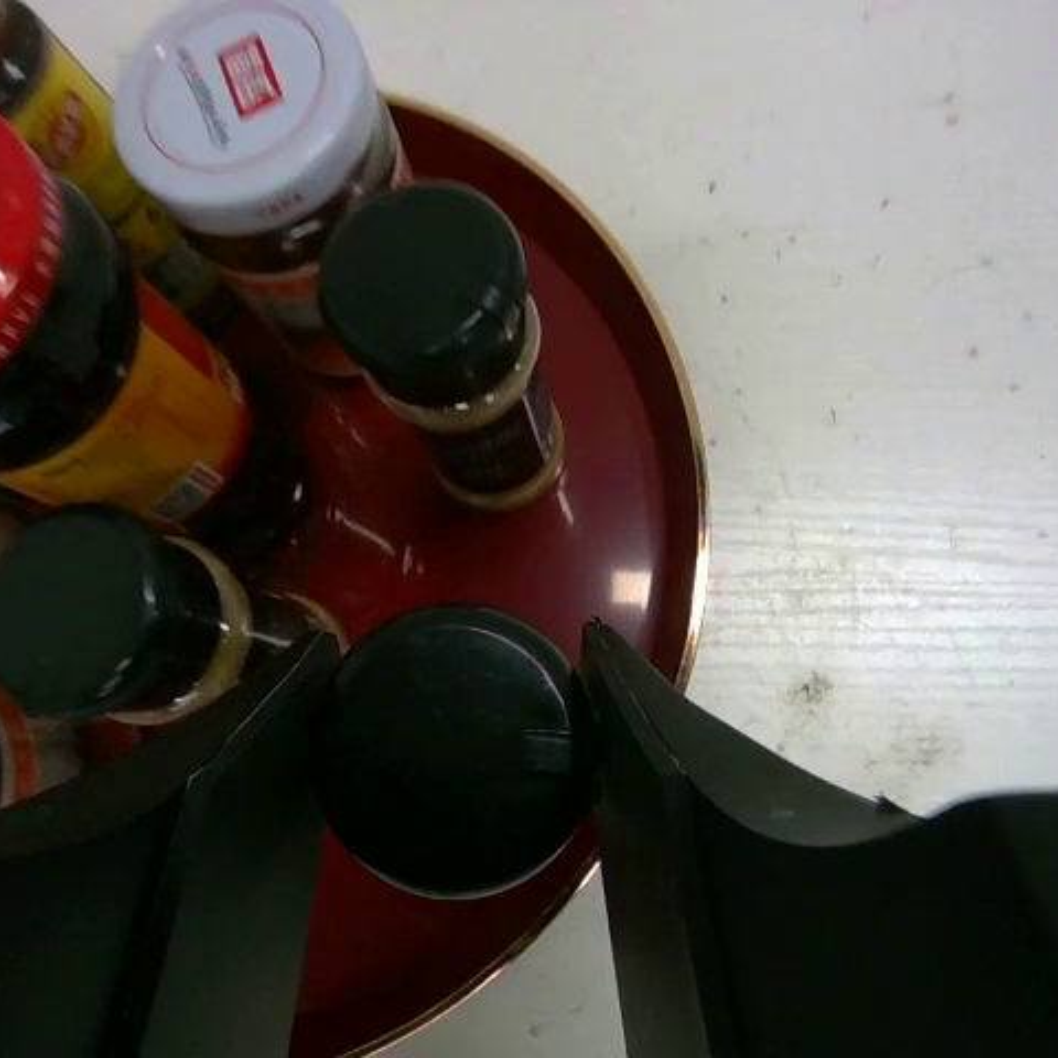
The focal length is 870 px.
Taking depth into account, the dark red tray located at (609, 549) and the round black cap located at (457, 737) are 15 centimetres apart.
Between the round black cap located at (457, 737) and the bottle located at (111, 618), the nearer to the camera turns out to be the round black cap.
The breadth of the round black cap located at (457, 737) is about 4 centimetres.
